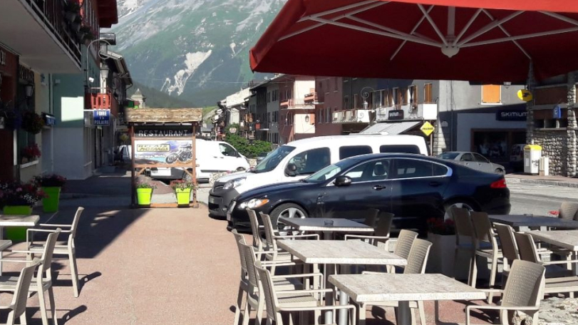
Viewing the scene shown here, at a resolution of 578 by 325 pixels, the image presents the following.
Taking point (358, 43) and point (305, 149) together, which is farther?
point (305, 149)

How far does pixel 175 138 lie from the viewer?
1986 cm

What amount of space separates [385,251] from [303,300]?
1.24m

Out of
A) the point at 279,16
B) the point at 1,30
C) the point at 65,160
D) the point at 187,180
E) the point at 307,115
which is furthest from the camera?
the point at 307,115

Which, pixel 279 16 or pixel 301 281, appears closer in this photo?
pixel 279 16

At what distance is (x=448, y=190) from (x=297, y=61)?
5762 mm

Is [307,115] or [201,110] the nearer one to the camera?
[201,110]

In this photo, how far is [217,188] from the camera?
56.2 ft

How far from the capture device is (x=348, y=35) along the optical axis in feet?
25.9

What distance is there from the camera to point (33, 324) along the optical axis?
728cm

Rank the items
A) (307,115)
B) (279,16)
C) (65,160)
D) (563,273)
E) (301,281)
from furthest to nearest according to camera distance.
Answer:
(307,115)
(65,160)
(563,273)
(301,281)
(279,16)

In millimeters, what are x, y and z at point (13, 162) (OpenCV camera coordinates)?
(-5014, -6, 14783)

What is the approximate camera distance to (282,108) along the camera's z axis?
77.7m

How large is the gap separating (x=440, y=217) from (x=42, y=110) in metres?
16.1

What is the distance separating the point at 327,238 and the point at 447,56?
275 cm

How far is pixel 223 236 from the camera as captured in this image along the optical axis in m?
14.2

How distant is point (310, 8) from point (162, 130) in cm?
1529

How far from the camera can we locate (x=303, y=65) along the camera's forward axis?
857cm

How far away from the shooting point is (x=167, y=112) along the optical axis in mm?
20087

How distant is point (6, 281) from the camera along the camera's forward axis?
6608mm

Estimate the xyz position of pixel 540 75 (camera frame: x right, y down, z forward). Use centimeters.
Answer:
(278, -97, 934)

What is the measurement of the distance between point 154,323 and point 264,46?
2.69 meters

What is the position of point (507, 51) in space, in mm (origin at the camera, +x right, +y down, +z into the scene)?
(2380, -1210, 9158)
